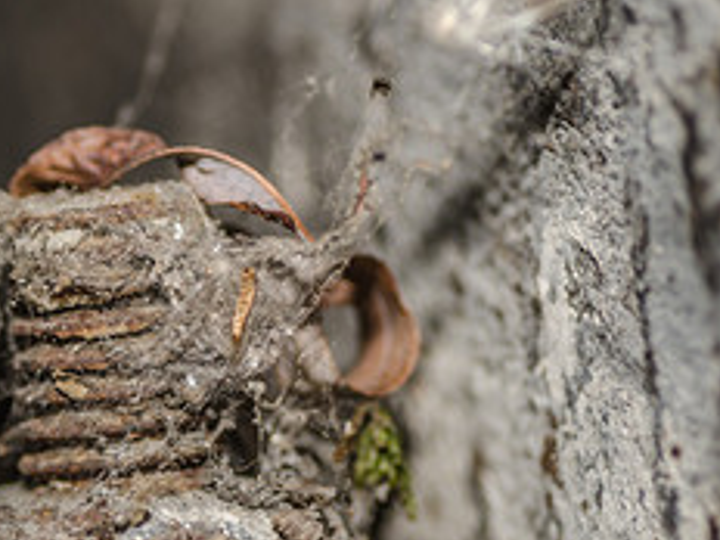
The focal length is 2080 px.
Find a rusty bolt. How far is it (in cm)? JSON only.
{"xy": [147, 476], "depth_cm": 15.1}
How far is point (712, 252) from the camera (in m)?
0.13
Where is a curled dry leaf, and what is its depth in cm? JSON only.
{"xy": [141, 150], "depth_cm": 16.0}
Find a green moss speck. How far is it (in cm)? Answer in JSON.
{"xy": [380, 454], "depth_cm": 16.9}
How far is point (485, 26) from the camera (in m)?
0.16
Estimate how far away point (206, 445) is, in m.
0.15
